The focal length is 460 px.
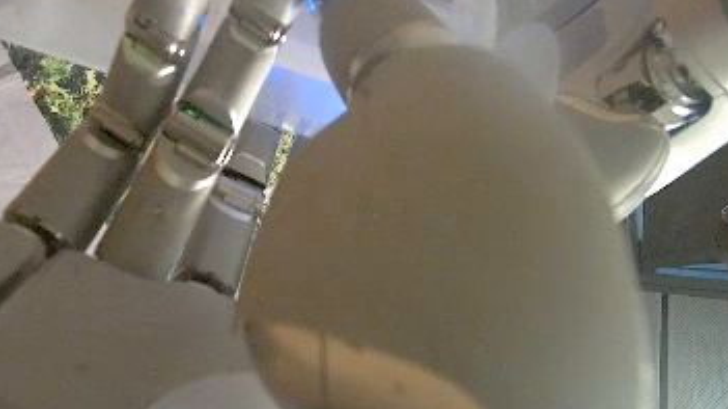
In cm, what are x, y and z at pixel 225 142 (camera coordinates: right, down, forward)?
(-3.1, -1.3, 9.8)

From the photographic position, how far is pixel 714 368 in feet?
5.343

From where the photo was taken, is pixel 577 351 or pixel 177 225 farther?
pixel 177 225

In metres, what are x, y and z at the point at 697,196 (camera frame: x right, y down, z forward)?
(1.042, -0.036, 1.779)

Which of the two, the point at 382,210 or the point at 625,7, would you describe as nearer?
the point at 382,210

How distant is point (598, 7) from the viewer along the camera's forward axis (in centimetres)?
19.9

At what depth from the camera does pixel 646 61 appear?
0.548ft

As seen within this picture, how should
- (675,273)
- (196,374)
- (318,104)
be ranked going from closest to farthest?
(196,374), (318,104), (675,273)

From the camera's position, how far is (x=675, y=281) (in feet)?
6.384

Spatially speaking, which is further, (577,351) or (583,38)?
(583,38)

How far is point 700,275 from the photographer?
191.3 centimetres

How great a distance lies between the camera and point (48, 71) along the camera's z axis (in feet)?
1.464

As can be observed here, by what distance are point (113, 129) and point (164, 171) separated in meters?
0.014

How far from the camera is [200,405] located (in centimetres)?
5.3

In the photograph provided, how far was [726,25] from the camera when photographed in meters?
0.154

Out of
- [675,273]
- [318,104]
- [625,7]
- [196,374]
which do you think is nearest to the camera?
[196,374]

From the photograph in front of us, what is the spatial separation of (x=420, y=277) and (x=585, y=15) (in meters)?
0.180

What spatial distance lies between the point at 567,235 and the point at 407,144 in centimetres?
2.1

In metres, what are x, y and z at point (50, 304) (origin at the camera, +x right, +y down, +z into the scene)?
(-0.041, 0.012, 0.055)

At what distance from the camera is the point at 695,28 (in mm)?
159

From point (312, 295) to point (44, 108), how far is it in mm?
526
